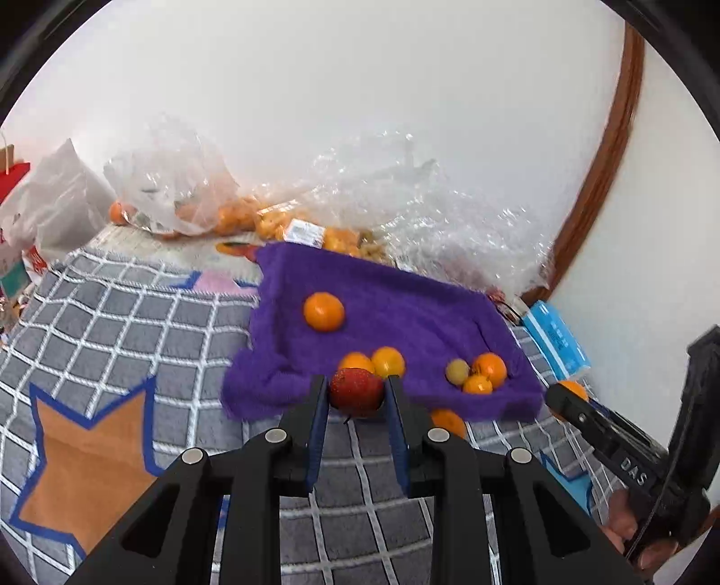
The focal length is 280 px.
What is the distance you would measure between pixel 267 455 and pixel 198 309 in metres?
0.22

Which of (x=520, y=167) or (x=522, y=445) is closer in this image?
(x=522, y=445)

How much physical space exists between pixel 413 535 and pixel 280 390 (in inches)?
5.61

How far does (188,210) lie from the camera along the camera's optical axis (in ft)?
0.85

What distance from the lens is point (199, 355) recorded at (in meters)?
0.20

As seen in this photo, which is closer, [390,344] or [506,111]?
[390,344]

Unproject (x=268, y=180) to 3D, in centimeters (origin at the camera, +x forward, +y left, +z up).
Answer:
(40.3, 14.3, 21.8)

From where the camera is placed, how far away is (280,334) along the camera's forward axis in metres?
0.23

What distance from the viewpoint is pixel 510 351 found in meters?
0.34

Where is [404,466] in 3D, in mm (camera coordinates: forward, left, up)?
(70, -14, -44)

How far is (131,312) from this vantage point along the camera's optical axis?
0.20 meters

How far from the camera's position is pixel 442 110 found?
376 millimetres

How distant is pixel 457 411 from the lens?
9.26 inches

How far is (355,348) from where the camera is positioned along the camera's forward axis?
0.28 meters

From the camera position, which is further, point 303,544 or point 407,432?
point 303,544

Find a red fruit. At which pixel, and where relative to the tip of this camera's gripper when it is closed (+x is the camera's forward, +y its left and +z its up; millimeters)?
[356, 391], offset (-19, -1, 3)

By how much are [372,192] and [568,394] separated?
0.38 metres

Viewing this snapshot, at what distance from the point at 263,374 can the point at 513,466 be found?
0.507 ft
